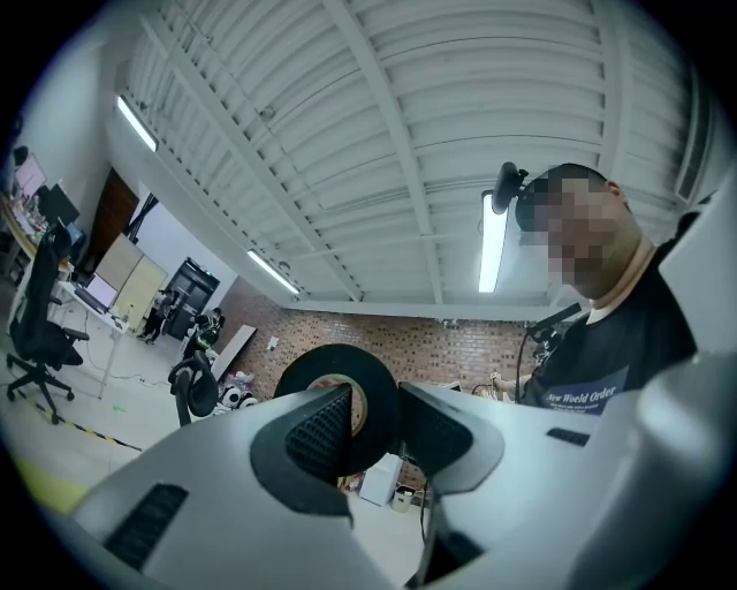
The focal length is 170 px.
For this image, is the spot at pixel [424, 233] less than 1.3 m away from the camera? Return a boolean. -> false
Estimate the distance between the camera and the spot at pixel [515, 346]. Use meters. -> 1.85 m
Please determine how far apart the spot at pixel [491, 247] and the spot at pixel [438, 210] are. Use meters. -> 0.66 m
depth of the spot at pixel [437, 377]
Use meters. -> 2.08 m
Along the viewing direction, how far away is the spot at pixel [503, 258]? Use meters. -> 1.82 m
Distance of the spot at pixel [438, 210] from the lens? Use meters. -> 1.61 m
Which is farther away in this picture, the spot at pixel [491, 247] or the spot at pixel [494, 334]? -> the spot at pixel [494, 334]
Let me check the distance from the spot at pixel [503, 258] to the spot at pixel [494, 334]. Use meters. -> 1.01 m
